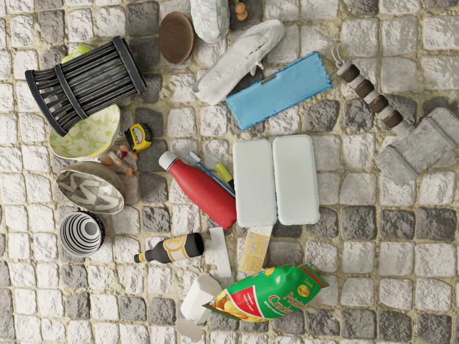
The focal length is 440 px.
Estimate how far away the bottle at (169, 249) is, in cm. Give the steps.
Edge pixels: (133, 258), (203, 242)
Physical size ≈ 18.2 cm
Size in the image = sqrt((203 - 133)^2 + (258 - 242)^2) = 72 px
Distance = focal length * physical size / size in the image = 440 * 18.2 / 72 = 111.2 cm
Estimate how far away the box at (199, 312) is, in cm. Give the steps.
Edge pixels: (209, 276), (184, 336)
Physical size ≈ 15.9 cm
Size in the image = sqrt((209 - 184)^2 + (336 - 276)^2) = 65 px
Distance = focal length * physical size / size in the image = 440 * 15.9 / 65 = 107.6 cm
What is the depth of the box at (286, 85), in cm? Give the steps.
Edge pixels: (232, 113), (325, 68)
Physical size ≈ 23.4 cm
Size in the image = sqrt((325 - 232)^2 + (113 - 68)^2) = 103 px
Distance = focal length * physical size / size in the image = 440 * 23.4 / 103 = 100.0 cm
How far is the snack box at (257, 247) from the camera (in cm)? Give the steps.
Edge pixels: (261, 226), (249, 274)
Physical size ≈ 11.9 cm
Size in the image = sqrt((261 - 249)^2 + (274 - 226)^2) = 49 px
Distance = focal length * physical size / size in the image = 440 * 11.9 / 49 = 106.9 cm
